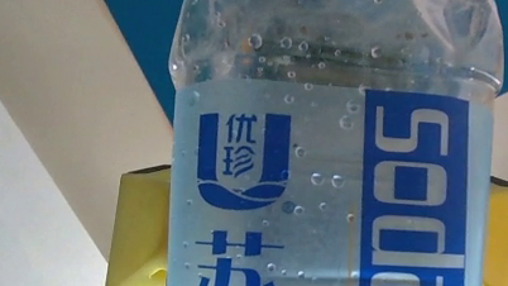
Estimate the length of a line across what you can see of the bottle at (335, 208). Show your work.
Physical size: about 4.5 cm
Opposite edges: (170, 204), (485, 212)
Size in pixels = sqrt((485 - 170)^2 + (212 - 204)^2) = 315 px
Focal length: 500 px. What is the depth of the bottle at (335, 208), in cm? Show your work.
Depth = focal length * physical size / size in pixels = 500 * 4.5 / 315 = 7.1 cm
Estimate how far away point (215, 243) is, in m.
0.067
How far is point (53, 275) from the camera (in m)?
0.452
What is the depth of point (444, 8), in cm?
7.2
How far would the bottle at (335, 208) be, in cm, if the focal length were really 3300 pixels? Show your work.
Depth = focal length * physical size / size in pixels = 3300 * 4.5 / 315 = 47.1 cm
